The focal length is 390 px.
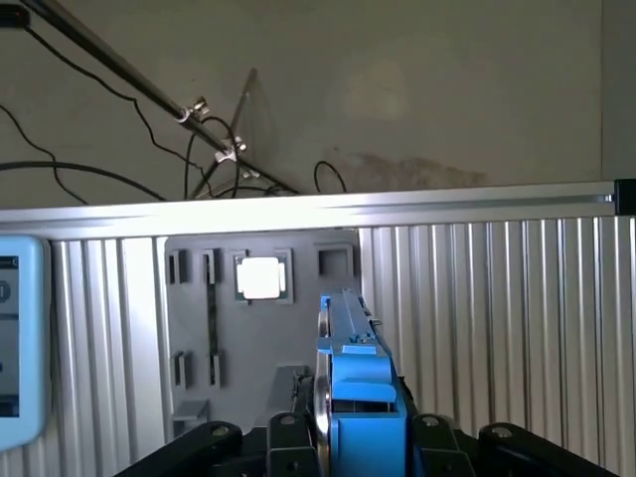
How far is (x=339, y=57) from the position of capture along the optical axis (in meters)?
1.265

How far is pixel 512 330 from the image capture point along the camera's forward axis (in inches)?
16.78

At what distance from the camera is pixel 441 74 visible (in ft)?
4.158

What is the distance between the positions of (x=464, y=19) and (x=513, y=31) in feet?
0.539

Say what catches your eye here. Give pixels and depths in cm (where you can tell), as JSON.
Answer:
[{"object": "grey fixture plate", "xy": [258, 329], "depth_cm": 42.1}, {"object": "disk", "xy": [321, 397]}]

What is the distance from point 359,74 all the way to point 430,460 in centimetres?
133.0

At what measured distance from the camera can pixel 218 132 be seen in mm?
1251

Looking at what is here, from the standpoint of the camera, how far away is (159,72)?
1.265 m

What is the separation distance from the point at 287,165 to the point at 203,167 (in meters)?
0.271

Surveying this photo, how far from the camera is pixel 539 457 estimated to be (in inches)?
3.38

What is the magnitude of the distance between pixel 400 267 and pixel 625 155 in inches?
45.71

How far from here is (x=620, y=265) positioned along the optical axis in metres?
0.426

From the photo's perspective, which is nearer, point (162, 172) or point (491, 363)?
point (491, 363)

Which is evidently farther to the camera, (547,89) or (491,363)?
(547,89)

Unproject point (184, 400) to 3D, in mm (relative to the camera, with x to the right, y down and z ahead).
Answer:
(-143, 170, 418)

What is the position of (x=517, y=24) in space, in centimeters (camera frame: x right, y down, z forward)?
(65.5, -71.7, 126.6)

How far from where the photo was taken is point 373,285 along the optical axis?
1.396 feet
